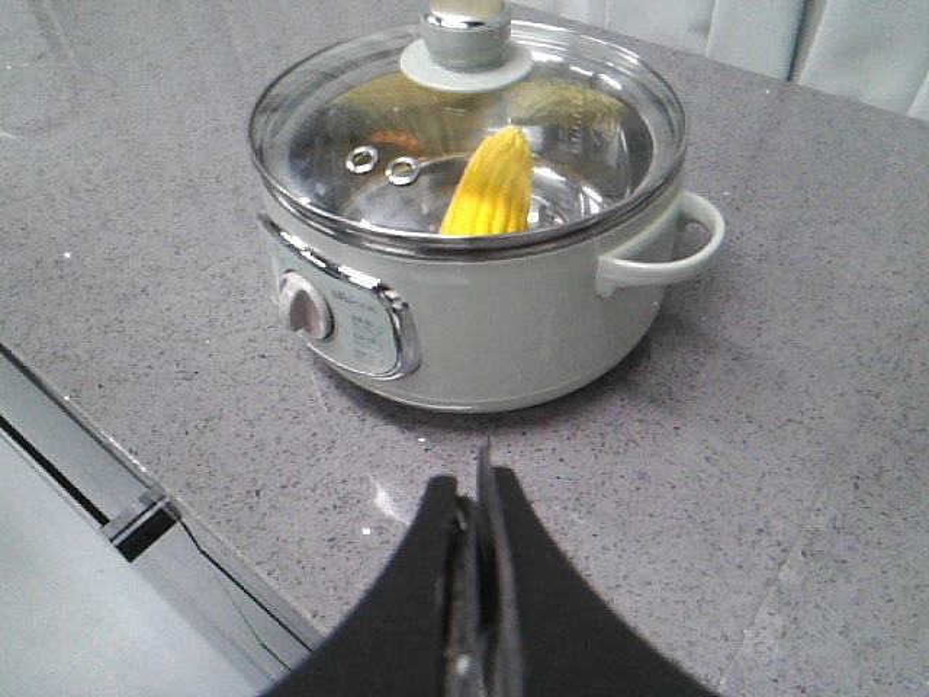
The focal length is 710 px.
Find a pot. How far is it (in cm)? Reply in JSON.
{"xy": [491, 323], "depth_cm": 34.8}
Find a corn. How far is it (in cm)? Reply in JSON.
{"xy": [491, 196], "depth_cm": 42.1}
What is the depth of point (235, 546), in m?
0.376
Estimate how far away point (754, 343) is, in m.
0.459
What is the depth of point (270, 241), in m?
0.381
